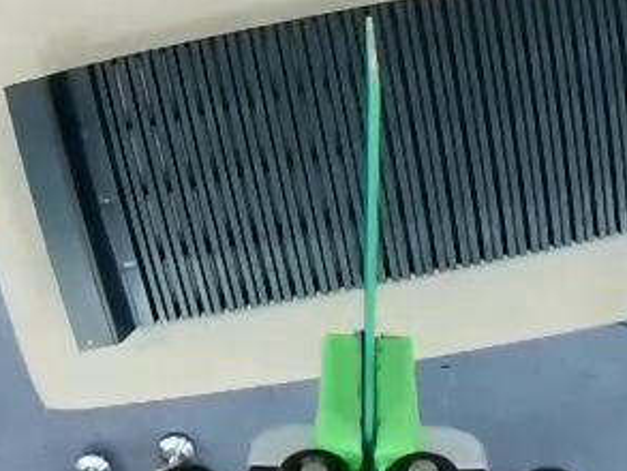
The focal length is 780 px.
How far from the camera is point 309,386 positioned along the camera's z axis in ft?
5.15

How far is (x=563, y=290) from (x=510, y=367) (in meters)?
1.08

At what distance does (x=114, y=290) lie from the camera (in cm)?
48.8

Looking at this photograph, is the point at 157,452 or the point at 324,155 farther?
the point at 157,452

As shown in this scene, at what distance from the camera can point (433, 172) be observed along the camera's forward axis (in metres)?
0.48

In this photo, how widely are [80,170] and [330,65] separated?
6.64 inches

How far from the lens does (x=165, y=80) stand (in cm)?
46.0

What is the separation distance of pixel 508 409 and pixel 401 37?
129.5 centimetres

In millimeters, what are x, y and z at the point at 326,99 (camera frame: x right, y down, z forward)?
(8, -83, 462)

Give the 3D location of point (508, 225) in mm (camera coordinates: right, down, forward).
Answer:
(126, -5, 488)

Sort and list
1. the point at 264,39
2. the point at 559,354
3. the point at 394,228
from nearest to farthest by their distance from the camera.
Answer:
the point at 264,39, the point at 394,228, the point at 559,354

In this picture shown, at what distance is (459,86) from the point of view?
459 millimetres

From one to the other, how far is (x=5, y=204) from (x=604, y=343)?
134.6cm

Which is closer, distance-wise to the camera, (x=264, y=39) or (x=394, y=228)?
(x=264, y=39)

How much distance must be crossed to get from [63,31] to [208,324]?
0.22 m

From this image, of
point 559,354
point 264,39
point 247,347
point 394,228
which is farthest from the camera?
point 559,354

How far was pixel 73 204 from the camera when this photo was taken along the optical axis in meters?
0.46

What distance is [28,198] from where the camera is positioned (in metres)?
0.51

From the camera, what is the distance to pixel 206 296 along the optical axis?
0.50 m

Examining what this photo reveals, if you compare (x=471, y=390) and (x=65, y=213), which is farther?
(x=471, y=390)

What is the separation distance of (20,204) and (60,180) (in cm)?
7.3

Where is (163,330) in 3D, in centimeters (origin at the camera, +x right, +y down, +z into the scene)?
(-10.6, 6.8, 53.4)

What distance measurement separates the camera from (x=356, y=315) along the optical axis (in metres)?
0.53
